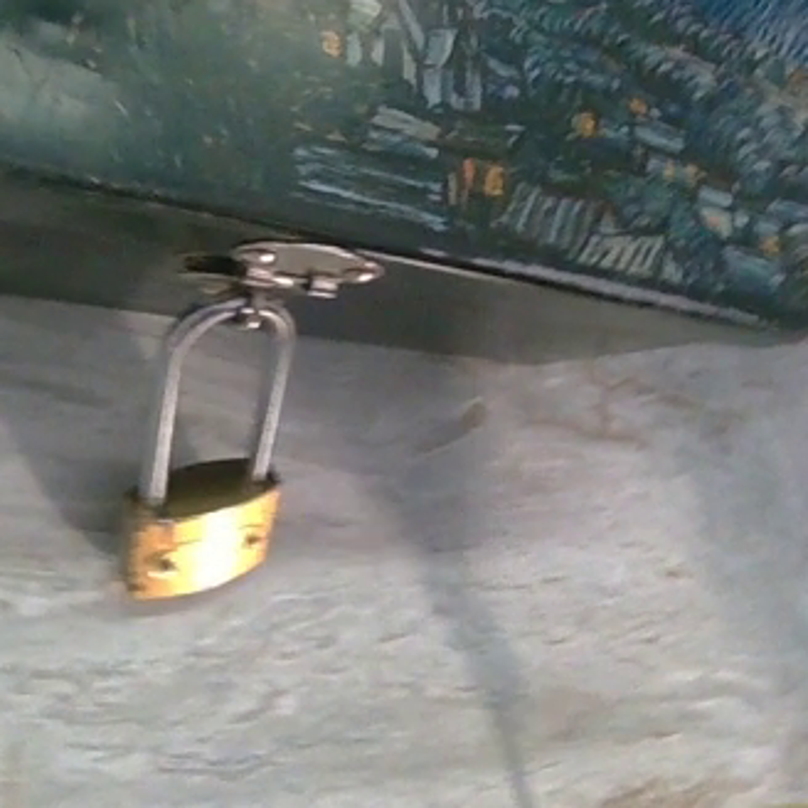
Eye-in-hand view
Prompt: Should a person facing the camera turn left to look at the padlock? Return JSON.
Response: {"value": "no"}

Prompt: If the image is split into two equal columns numbered 0 and 1 from the left, which holds the painted box at pixel <582, 50>, column 1 or column 0? Return JSON.
Response: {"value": "column 1"}

Prompt: Suppose the picture is shown in a mirror. Does the painted box at pixel <582, 50> then appear on the right? Return JSON.
Response: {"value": "no"}

